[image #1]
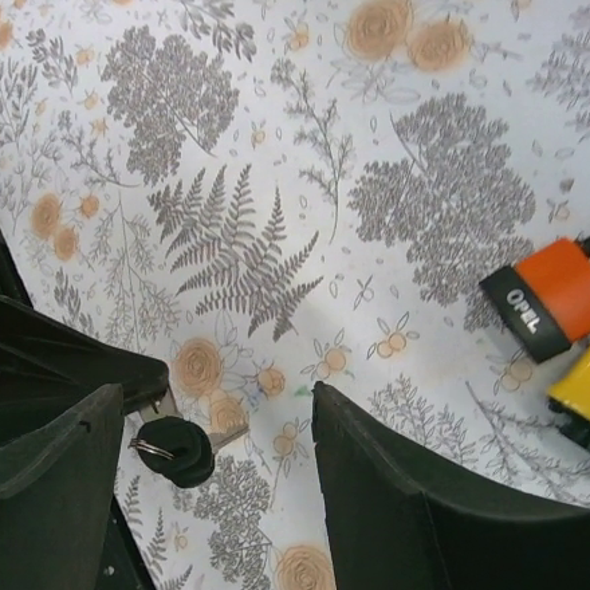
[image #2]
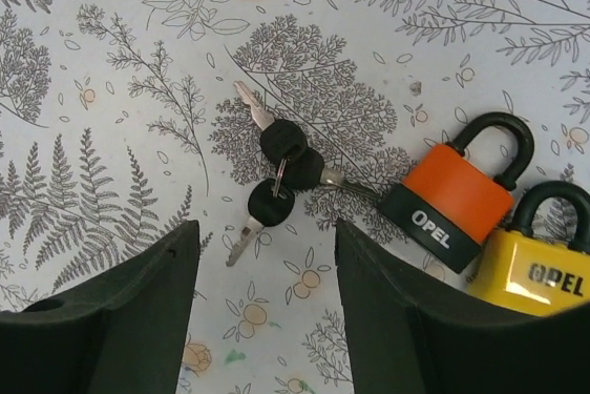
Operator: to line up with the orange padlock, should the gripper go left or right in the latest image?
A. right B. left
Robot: A
